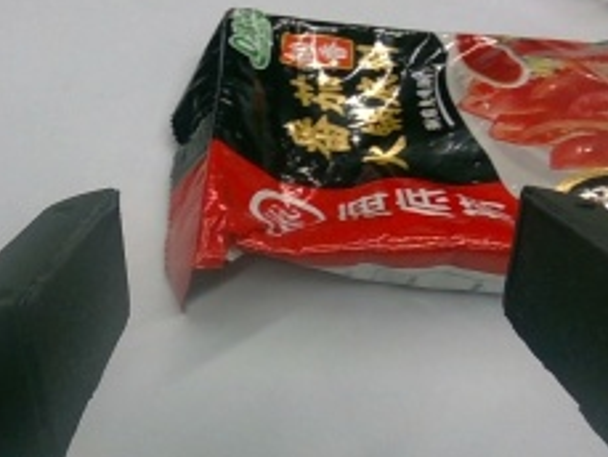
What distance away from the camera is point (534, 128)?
22.0 centimetres

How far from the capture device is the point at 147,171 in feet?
0.76

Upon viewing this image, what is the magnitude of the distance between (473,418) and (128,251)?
0.415ft

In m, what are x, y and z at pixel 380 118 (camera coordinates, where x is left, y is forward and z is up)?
(-0.031, 0.237, 0.045)

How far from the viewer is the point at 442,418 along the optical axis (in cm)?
17.0

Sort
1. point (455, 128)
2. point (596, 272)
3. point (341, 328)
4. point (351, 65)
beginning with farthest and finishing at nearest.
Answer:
point (351, 65), point (455, 128), point (341, 328), point (596, 272)

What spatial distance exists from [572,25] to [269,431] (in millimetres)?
304

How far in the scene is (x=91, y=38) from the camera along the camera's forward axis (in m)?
0.29

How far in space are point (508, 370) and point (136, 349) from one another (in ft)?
0.38

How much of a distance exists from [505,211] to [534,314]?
10.2 centimetres

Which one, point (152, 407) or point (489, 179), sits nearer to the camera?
point (152, 407)

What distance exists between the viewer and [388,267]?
185 mm

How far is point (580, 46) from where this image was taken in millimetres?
261

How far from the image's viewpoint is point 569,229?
9.0cm

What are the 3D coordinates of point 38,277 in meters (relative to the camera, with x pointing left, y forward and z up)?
(0.035, 0.074, -0.006)

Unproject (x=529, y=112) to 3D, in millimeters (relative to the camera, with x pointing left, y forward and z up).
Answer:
(-87, 227, 45)

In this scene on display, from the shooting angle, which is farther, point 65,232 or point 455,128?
point 455,128

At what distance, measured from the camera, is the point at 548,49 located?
25.8 cm

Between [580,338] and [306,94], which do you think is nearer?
[580,338]

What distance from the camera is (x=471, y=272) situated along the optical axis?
0.19m

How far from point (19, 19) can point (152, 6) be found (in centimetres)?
7.0

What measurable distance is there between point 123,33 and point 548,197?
0.26m

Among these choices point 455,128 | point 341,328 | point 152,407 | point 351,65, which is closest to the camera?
point 152,407
